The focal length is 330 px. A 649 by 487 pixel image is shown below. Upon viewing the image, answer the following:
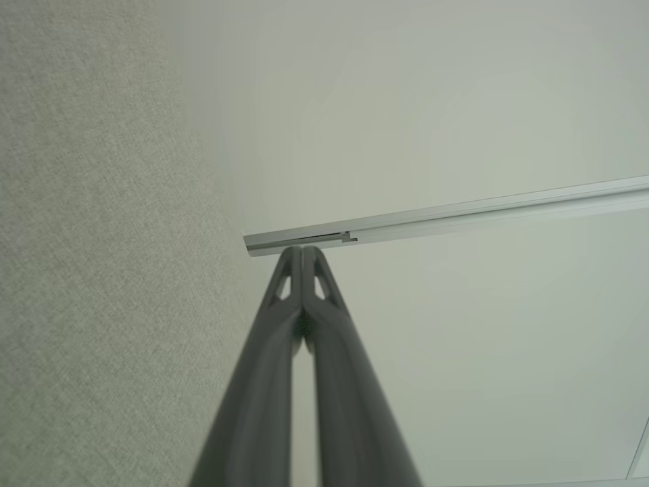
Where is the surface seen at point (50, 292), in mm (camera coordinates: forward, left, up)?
(157, 136, -25)

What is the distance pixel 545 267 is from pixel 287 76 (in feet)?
2.323

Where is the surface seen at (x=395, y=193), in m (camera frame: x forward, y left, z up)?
(0.713, -0.154, 0.108)

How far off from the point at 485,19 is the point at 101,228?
2.156 feet

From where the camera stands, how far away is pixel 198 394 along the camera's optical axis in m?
0.266

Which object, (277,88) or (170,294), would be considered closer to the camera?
(170,294)

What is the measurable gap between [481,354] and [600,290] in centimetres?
31.9

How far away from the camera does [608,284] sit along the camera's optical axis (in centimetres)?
78.5

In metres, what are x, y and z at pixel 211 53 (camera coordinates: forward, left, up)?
(0.589, 0.208, 0.353)

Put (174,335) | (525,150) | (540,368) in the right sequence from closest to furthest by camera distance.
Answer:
(174,335) < (525,150) < (540,368)

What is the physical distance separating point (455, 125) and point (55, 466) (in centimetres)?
70.3

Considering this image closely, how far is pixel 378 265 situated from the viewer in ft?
2.641

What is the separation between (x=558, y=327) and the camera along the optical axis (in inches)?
33.57

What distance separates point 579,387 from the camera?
927 millimetres

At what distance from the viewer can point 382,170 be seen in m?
0.687

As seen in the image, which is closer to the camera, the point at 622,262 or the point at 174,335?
the point at 174,335

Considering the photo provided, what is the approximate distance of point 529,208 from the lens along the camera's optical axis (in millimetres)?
716

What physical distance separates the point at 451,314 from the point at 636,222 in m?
0.441

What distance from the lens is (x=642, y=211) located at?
2.311 feet

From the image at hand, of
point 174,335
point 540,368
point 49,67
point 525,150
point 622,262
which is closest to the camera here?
point 49,67

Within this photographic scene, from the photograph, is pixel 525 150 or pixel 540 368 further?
pixel 540 368

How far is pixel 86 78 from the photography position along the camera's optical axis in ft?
0.650

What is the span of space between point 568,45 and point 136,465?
0.807m
